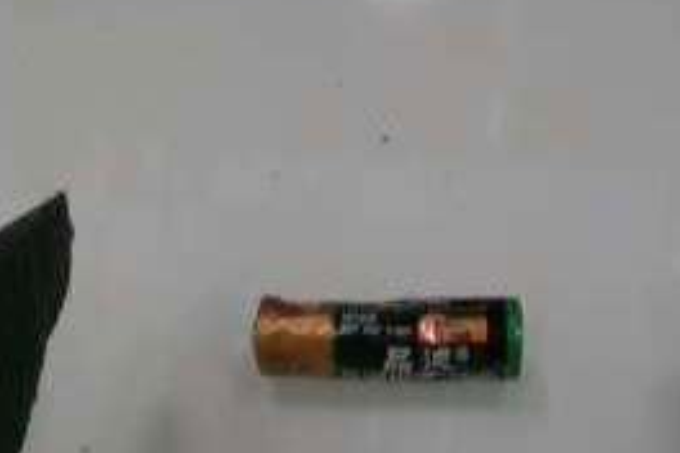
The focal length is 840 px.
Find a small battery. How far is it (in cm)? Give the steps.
Pixel: (421, 338)
Opposite edges: (253, 338), (521, 338)
Apparent size = 521 - 253 = 268 px
Physical size: about 4.3 cm
Depth = focal length * physical size / apparent size = 840 * 4.3 / 268 = 13.5 cm
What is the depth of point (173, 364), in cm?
14.3
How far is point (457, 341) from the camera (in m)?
0.133
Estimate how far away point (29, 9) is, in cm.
22.7
